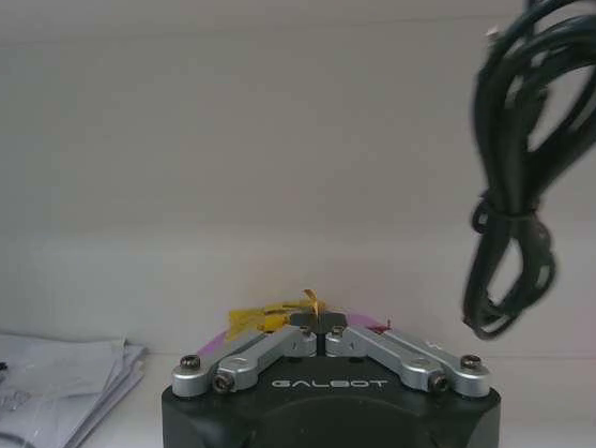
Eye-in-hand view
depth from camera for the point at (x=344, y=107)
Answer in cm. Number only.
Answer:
39.6
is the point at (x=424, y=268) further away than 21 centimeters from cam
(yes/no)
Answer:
Yes
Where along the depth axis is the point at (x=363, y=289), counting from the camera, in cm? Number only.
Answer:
44.1
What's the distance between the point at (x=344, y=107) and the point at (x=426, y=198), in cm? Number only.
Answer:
11.9
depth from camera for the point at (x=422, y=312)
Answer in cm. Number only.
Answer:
44.2
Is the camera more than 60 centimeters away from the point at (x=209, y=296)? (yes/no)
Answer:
No
